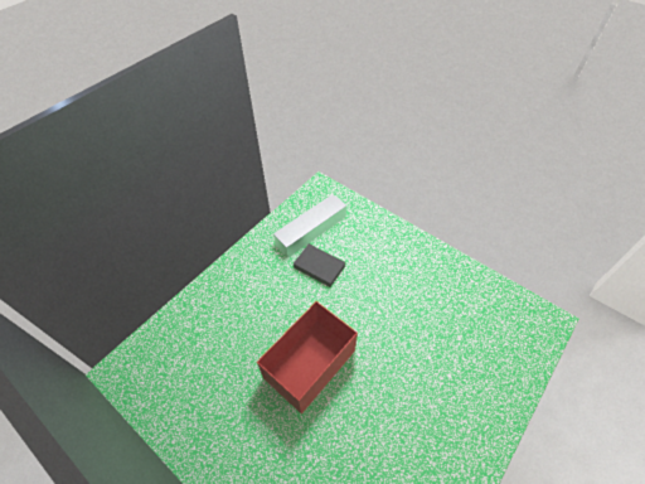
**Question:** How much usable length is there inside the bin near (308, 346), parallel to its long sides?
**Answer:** 0.179 meters

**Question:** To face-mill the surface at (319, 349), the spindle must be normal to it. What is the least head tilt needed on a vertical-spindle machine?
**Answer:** 0 degrees

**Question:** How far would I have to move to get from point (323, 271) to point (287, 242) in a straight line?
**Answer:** 0.119 meters

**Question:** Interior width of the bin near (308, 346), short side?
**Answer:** 0.113 meters

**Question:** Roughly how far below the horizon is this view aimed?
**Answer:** 54 degrees

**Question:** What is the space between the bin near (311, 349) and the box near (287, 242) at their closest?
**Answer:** 0.198 meters

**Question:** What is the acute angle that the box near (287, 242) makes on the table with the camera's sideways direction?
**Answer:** 41 degrees

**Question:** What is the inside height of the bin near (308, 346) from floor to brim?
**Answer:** 0.099 meters

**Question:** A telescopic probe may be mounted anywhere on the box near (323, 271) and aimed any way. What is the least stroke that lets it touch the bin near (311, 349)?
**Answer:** 0.095 meters

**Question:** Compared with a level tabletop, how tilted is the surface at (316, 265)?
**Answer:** 0 degrees

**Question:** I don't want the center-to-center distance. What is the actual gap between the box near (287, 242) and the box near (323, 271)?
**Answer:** 0.012 meters

